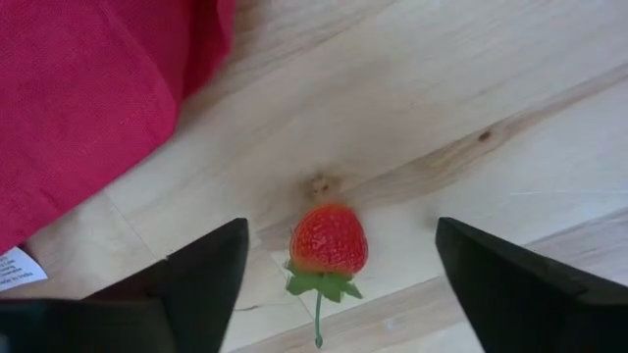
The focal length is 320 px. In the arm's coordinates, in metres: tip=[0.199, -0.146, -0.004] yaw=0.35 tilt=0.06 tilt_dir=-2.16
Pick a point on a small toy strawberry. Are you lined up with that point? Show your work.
Small toy strawberry: at (328, 243)
Spot straight below the gripper: (346, 234)
Error right in the picture ≈ -0.006 m
Error up in the picture ≈ 0.002 m
Picture right, in the arm's axes = (cos(yaw), sin(yaw)) = (cos(0.35), sin(0.35)) = (0.939, 0.343)
Picture up, in the arm's axes = (-sin(yaw), cos(yaw)) = (-0.343, 0.939)
Move = error right * picture right + error up * picture up = -0.006 * (0.939, 0.343) + 0.002 * (-0.343, 0.939) = (-0.006, 0.000) m
New position = tip + move = (0.199, -0.146) + (-0.006, 0.000) = (0.193, -0.146) m
Length of the move = sqrt((-0.006)^2 + 0.000^2) = 0.006 m
Lined up (within 0.02 m)? 0.006 < 0.02, so yes
